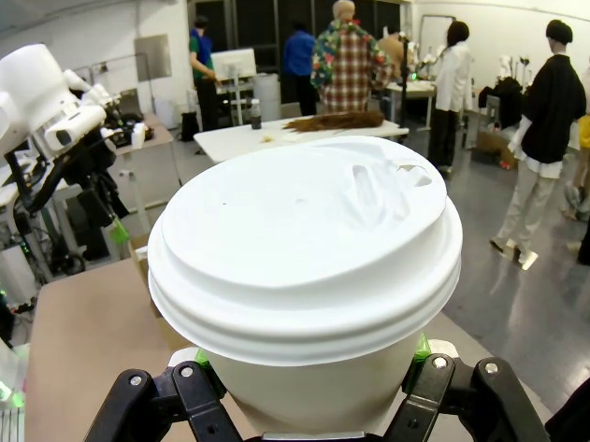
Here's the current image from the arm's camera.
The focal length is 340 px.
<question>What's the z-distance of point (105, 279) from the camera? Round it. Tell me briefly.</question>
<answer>Point (105, 279) lies at roughly 0.8 m from the camera.</answer>
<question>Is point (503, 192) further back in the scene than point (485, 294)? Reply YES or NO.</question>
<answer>YES</answer>
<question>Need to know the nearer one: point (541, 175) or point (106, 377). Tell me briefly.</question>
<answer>In the depth comparison of point (541, 175) and point (106, 377), the closer one is point (106, 377).</answer>
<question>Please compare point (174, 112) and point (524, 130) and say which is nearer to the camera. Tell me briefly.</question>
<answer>Of point (174, 112) and point (524, 130), the shallower in depth is point (524, 130).</answer>
